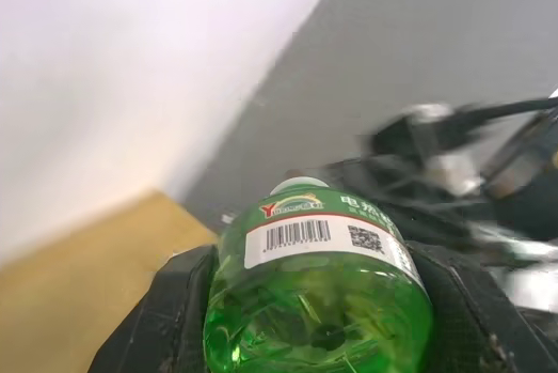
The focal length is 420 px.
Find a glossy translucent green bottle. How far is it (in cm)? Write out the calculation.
Pixel: (318, 310)
Opposite edges: (211, 281), (432, 318)
Size in the image = √((432 - 211)² + (318 - 281)²) = 224 px
Physical size ≈ 4.2 cm
Depth = focal length × physical size / size in the image = 420 × 4.2 / 224 = 7.9 cm
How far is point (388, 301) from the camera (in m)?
0.075
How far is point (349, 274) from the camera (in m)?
0.072
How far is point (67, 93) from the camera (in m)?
0.271
